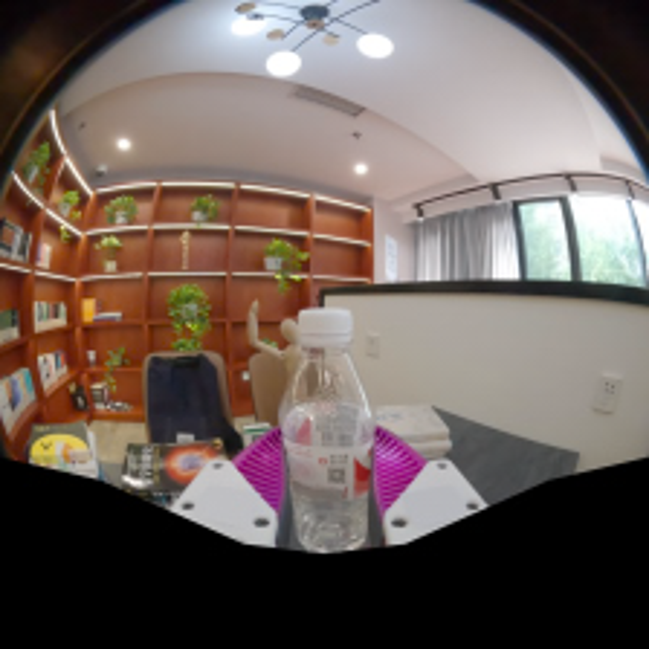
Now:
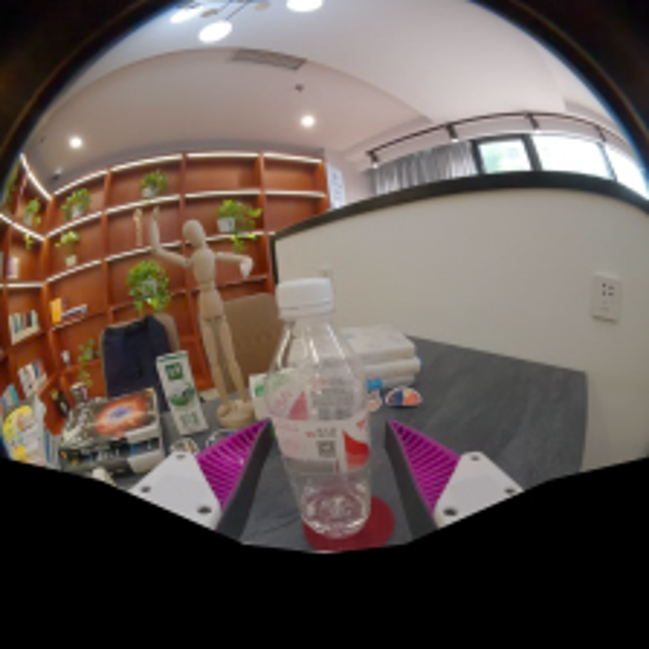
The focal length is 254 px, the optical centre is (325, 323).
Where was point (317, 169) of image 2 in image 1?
[365, 217]
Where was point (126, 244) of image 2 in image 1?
[170, 263]
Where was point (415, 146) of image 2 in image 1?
[460, 203]
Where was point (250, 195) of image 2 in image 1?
[298, 236]
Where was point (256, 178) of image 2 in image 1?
[305, 219]
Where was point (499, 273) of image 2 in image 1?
[526, 369]
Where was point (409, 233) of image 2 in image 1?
[456, 321]
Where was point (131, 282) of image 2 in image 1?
[172, 302]
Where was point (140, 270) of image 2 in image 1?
[183, 293]
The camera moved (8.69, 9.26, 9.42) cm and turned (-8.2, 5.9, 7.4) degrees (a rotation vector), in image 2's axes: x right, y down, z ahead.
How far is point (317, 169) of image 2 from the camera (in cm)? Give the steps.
In image 1: (365, 217)
Lens distortion: too large to triangulate
Estimated depth ≈ 254.3 cm
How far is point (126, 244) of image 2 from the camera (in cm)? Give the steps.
In image 1: (170, 263)
Lens distortion: too large to triangulate
Estimated depth ≈ 164.9 cm
